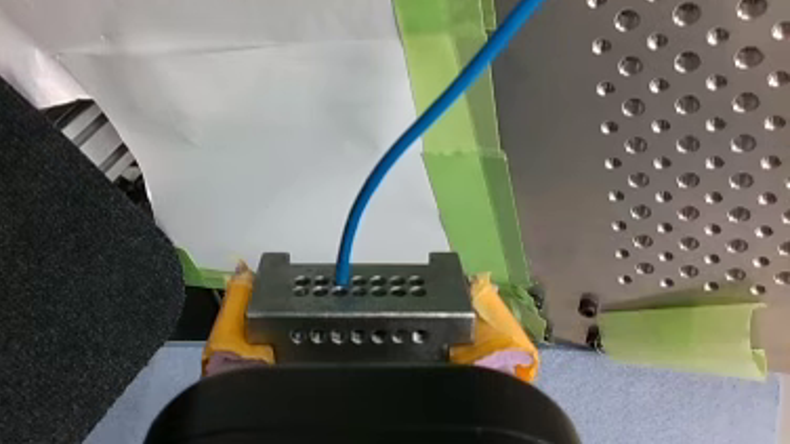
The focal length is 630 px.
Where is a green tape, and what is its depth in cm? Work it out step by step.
Position in the image: (692, 339)
Endpoints: (605, 349), (750, 342)
Apparent size = √((750 − 605)² + (349 − 342)²) = 145 px
Actual size ≈ 7.4 cm
Distance from the camera = focal length × actual size ÷ apparent size = 630 × 7.4 ÷ 145 = 32.2 cm
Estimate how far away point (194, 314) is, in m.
0.557
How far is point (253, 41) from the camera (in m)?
0.332
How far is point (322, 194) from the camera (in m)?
0.388
